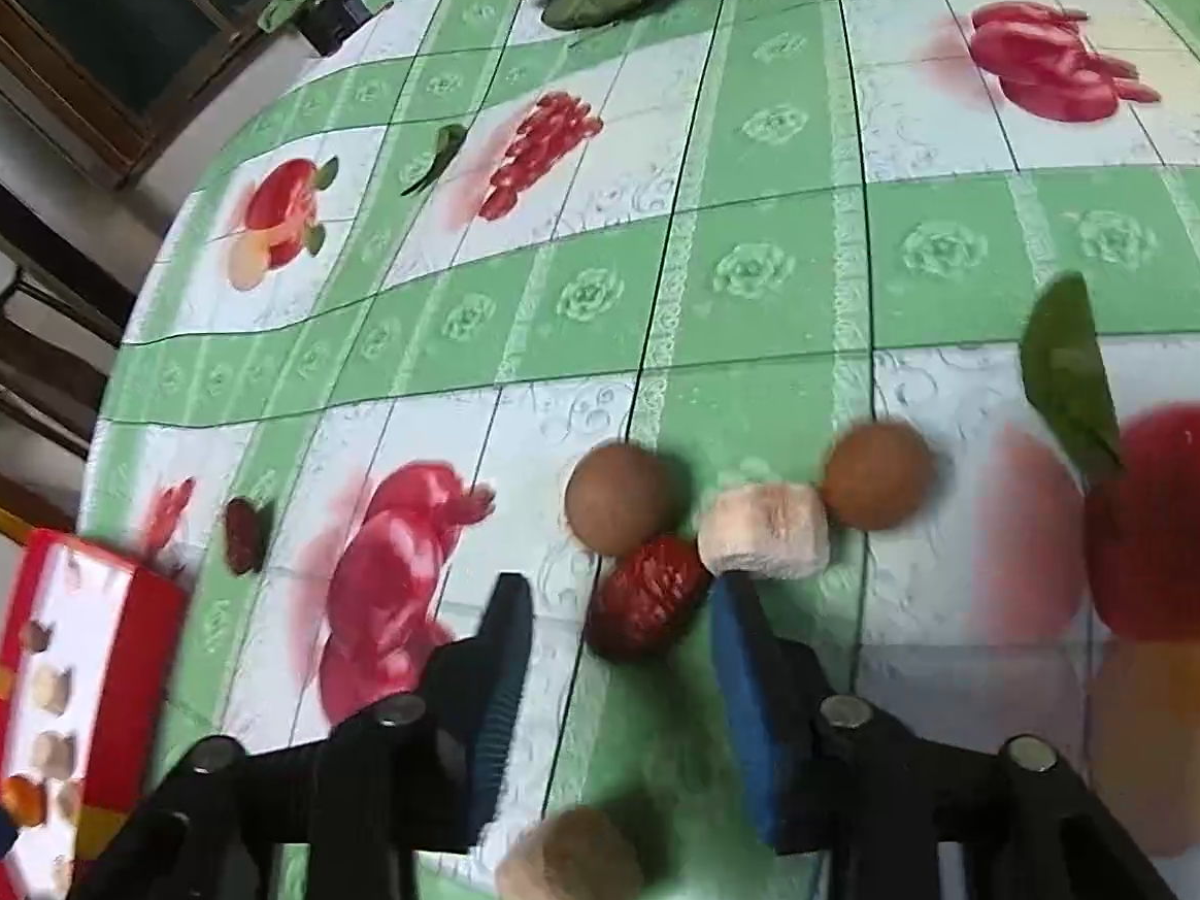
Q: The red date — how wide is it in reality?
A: approximately 0.8in
